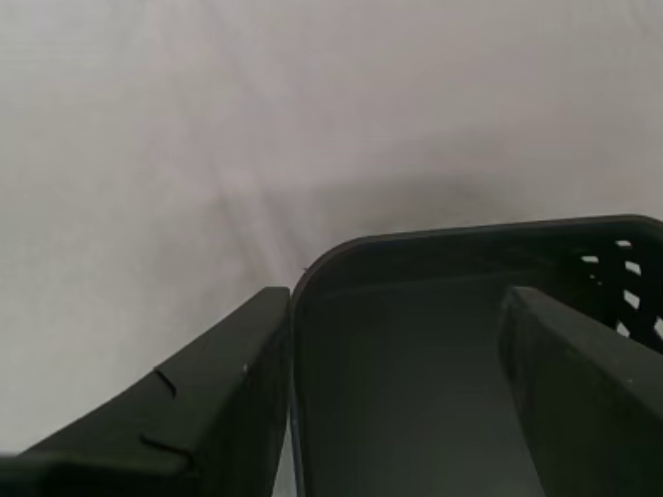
> Compute the norm of the vector from point (628, 189) to point (111, 189). (in centimeters)
19.4cm.
> Compute the norm of the vector from point (155, 27) to point (548, 160). (in centimeters)
15.9cm.
> Compute the norm of the vector from point (450, 67) to point (100, 107). (in centimeters)
13.4cm.
